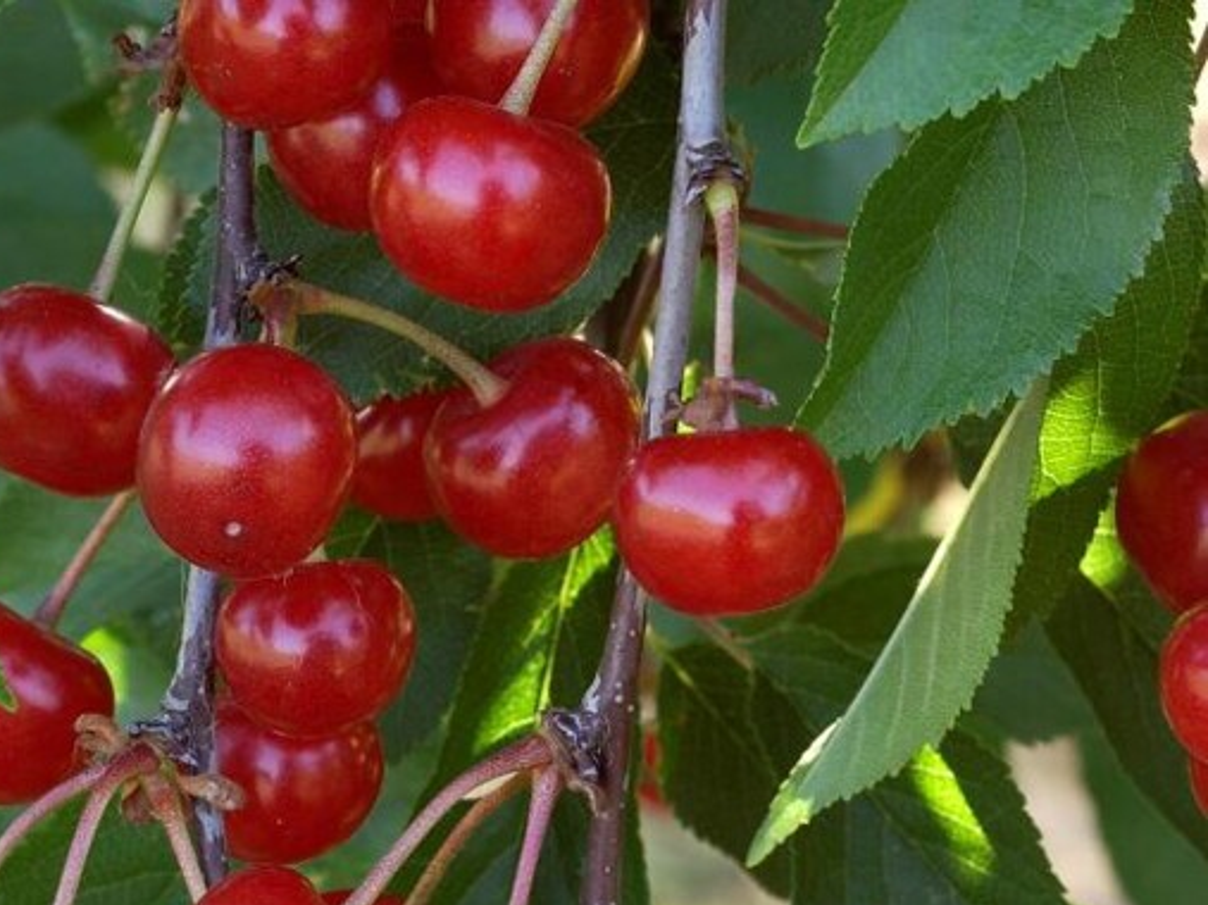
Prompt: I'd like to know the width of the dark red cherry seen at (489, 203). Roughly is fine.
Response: 22 millimetres

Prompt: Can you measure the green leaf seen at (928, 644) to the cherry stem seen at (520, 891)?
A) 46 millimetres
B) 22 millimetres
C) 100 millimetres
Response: A

